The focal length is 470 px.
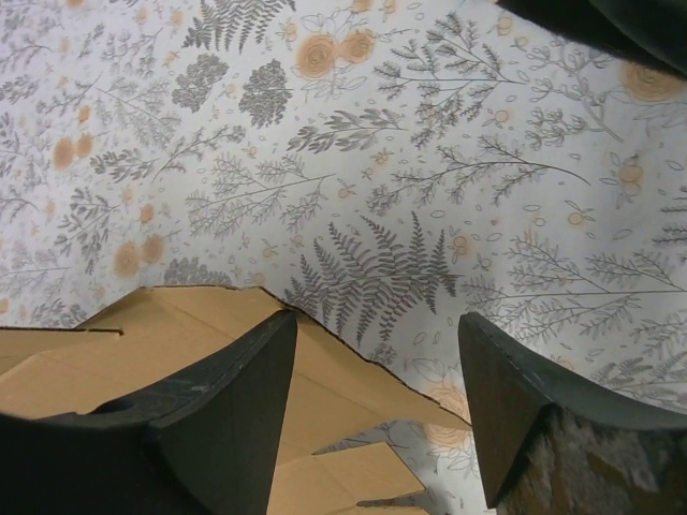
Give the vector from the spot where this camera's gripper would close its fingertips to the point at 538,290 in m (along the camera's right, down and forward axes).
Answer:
(0.119, 0.002, 0.151)

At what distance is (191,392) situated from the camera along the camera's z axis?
0.083 metres

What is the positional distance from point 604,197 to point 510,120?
8.4 centimetres

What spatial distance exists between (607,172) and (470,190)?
8.9 cm

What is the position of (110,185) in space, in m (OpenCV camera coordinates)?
(-0.256, -0.080, 0.530)

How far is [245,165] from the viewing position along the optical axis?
17.15 inches

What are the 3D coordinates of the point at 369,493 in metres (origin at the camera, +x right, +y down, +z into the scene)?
(0.019, 0.170, 0.331)

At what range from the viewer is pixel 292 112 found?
41.5 cm

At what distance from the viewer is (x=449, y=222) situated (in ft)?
1.098

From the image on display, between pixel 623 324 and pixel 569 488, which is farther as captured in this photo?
pixel 623 324

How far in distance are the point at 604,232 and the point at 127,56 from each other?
52.3 centimetres

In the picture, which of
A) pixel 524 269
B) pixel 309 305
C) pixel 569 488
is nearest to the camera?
pixel 569 488

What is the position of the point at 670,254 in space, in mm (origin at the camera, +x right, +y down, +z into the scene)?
(197, -2, 264)

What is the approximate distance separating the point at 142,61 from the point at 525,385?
22.05 inches

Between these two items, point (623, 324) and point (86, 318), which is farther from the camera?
point (86, 318)

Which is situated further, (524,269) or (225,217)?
(225,217)

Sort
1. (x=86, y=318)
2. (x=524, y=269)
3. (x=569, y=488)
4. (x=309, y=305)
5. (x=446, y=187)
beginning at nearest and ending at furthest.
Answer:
(x=569, y=488) → (x=524, y=269) → (x=446, y=187) → (x=309, y=305) → (x=86, y=318)

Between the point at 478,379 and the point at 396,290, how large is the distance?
23.0 centimetres

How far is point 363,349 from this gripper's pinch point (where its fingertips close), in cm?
21.7

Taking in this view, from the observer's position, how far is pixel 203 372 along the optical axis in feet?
0.310

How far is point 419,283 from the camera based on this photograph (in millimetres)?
342

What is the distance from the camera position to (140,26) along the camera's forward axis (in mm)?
530

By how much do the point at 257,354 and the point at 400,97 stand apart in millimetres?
304

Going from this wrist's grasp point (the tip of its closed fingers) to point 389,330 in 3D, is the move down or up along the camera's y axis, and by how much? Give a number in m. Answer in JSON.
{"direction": "down", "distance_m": 0.036}

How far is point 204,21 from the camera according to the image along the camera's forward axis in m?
0.481

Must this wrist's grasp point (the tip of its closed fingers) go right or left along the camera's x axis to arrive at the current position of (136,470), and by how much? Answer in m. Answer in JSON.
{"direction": "left", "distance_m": 0.035}

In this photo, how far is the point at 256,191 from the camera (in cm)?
42.7
